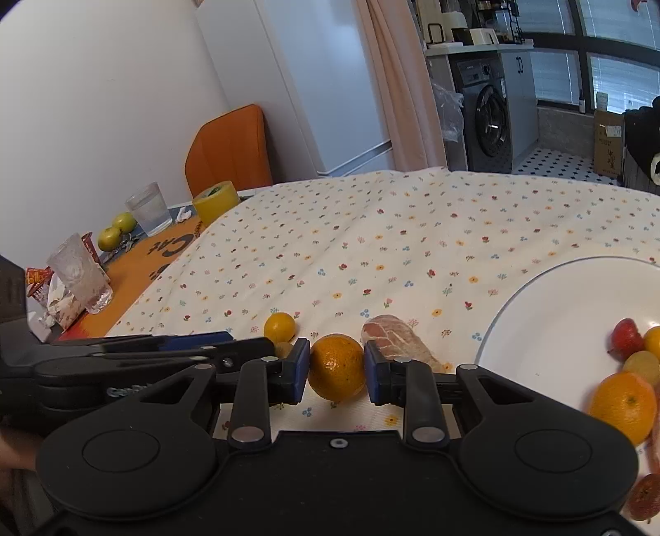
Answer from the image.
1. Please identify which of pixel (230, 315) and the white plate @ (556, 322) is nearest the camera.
The white plate @ (556, 322).
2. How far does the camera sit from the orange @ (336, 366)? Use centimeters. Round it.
15cm.
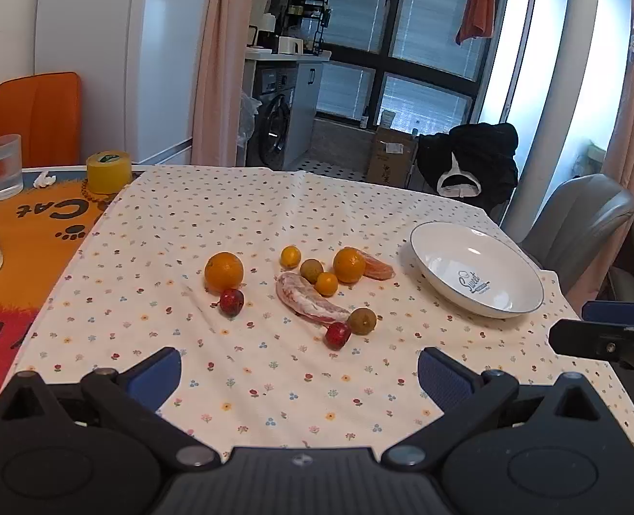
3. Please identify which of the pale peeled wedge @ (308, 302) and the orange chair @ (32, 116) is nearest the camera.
The pale peeled wedge.
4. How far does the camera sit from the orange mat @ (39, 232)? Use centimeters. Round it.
39cm.
